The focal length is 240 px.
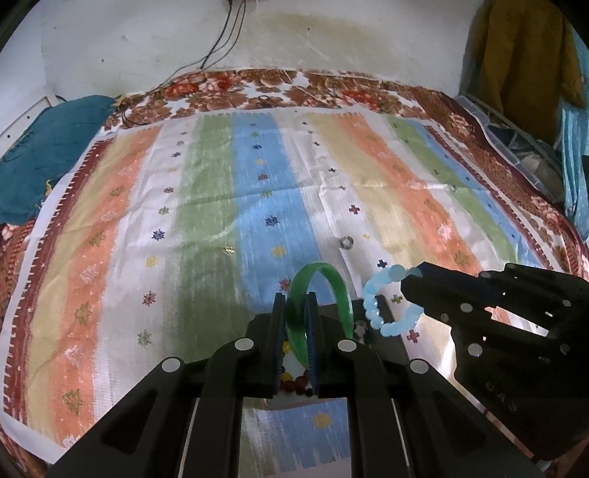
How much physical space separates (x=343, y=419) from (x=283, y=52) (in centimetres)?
107.7

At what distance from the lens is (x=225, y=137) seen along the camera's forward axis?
1.706ft

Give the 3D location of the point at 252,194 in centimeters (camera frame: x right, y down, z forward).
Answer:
(-7.3, -7.7, 40.2)

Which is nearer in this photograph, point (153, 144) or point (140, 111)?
point (153, 144)

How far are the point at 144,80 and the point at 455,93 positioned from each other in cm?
155.2

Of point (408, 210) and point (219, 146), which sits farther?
point (219, 146)

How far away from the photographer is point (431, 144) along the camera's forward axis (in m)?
0.653

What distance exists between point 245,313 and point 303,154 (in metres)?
0.364

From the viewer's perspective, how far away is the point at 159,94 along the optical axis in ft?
2.176

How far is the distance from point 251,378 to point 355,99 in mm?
919

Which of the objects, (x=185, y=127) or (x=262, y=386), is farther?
(x=185, y=127)

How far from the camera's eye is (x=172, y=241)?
324 mm

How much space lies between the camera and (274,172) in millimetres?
447

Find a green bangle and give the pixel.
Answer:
(331, 282)

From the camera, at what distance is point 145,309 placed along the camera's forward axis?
0.246 metres

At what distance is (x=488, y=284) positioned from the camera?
0.100 meters

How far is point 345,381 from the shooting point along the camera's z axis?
64 millimetres

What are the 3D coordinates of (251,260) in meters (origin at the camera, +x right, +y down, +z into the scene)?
(-0.059, 0.030, 0.320)

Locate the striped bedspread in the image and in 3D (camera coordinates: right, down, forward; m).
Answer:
(252, 175), at (-0.080, -0.123, 0.438)
